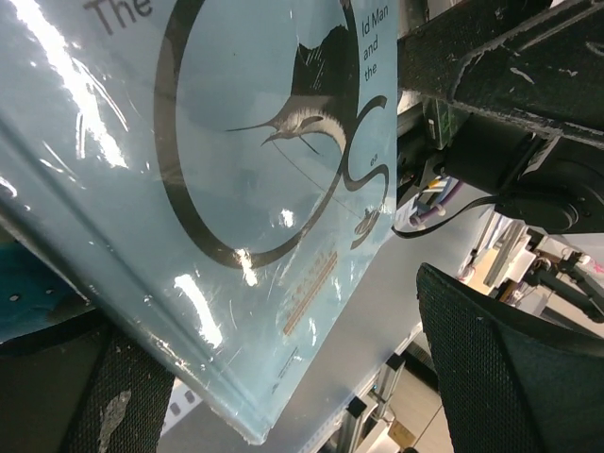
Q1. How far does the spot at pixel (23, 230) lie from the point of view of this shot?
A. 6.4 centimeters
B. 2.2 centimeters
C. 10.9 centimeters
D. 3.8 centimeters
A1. A.

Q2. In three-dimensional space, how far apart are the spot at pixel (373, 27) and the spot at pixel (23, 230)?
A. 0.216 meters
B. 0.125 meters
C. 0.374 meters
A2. B.

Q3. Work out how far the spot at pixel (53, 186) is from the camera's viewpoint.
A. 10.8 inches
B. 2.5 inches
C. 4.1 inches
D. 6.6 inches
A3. B.

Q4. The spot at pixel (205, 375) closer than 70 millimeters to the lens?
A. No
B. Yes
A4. A.

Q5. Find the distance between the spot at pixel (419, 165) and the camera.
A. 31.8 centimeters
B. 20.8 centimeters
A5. A.

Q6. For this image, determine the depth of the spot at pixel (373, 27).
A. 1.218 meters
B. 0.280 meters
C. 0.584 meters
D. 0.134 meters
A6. D.

